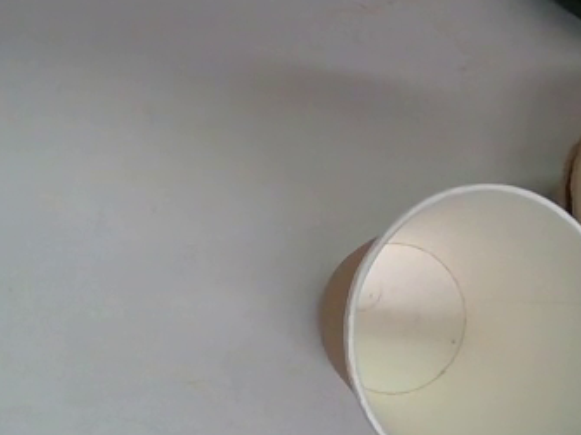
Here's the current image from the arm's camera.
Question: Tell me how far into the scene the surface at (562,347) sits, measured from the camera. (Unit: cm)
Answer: 22.1

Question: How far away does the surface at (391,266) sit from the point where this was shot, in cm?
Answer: 27.6

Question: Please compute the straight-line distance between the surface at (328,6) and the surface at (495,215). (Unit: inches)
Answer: 4.9

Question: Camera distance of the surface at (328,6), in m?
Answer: 0.288

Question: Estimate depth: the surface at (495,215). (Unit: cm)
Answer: 21.5

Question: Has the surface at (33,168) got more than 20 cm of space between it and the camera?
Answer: Yes

